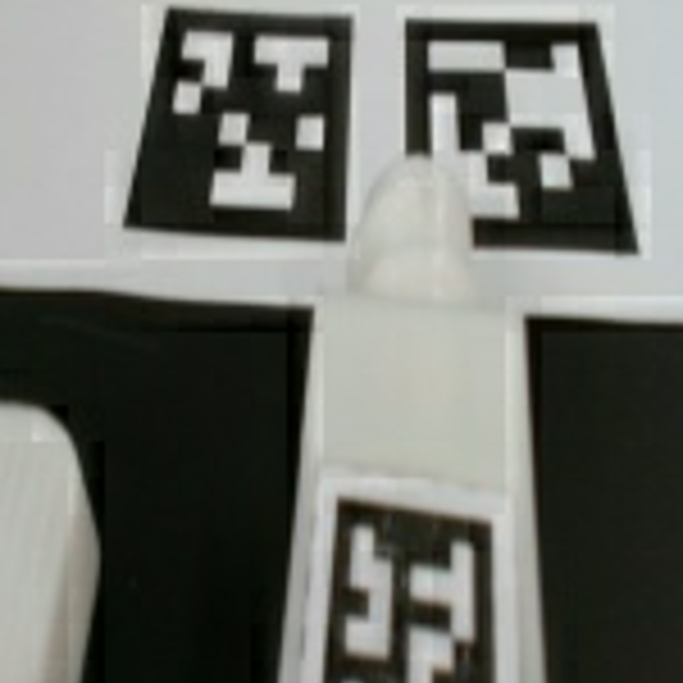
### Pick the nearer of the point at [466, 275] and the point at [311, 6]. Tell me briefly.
Going with the point at [466, 275].

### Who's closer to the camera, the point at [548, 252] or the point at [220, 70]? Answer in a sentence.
It looks like the point at [548, 252] is nearer.

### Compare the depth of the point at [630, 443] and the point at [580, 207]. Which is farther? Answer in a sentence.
That's the point at [580, 207].

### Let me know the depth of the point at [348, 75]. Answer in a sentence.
I'd estimate 0.176 m.

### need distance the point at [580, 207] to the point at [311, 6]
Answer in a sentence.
My estimate is 0.074 m.

